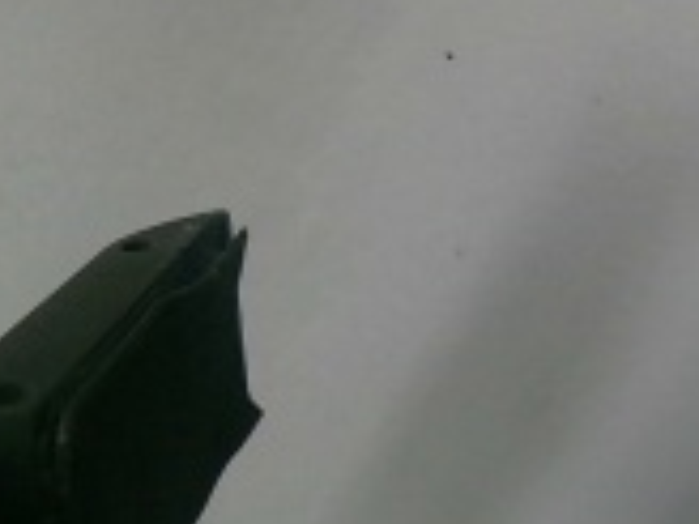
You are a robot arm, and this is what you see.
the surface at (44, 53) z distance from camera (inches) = 7.5
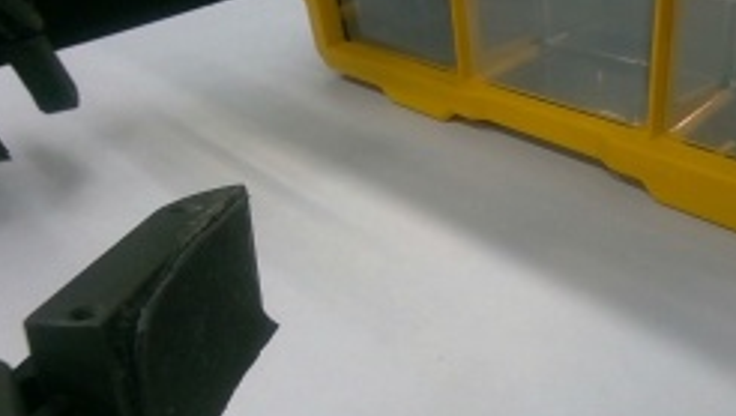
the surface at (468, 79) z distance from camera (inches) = 14.4
